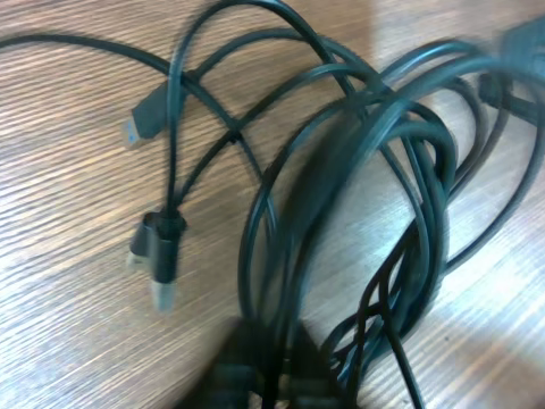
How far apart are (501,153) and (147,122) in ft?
0.91

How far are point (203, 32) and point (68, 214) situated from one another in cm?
10.8

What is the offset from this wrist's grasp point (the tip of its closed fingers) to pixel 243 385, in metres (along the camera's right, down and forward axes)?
(-0.005, 0.001, -0.025)

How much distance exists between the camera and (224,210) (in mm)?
196

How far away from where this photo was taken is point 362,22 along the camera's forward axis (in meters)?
0.23

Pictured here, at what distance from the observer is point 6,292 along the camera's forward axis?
0.510 ft

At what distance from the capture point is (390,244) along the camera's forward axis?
0.824ft

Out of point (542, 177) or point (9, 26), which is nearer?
point (9, 26)

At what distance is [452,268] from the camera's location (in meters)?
0.28

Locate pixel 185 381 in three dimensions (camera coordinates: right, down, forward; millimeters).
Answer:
(-46, 93, 194)

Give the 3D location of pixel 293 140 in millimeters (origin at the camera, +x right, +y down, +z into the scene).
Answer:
(12, -36, 206)

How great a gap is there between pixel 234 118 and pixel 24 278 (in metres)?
0.12

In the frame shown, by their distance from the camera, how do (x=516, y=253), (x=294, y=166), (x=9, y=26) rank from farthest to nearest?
(x=516, y=253) > (x=294, y=166) > (x=9, y=26)

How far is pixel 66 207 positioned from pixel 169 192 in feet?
0.15

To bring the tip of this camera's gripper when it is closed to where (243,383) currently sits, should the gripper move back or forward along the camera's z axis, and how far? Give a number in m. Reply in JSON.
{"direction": "back", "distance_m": 0.025}

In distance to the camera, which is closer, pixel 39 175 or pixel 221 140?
pixel 39 175

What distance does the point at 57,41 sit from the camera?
157mm

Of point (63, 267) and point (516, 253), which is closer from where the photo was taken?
point (63, 267)

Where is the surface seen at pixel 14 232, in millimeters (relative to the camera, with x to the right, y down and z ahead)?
(-109, 12, 155)

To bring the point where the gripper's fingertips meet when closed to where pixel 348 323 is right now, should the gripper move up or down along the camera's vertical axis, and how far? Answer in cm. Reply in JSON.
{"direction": "down", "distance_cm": 4.3}

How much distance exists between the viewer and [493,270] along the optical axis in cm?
30.7

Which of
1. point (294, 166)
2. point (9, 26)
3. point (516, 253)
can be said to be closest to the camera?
point (9, 26)

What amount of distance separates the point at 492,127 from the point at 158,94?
0.26 metres

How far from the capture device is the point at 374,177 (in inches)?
9.45

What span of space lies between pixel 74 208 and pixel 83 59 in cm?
6.6

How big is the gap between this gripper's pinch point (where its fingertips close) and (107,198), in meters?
0.11

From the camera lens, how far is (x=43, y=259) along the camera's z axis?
6.32 inches
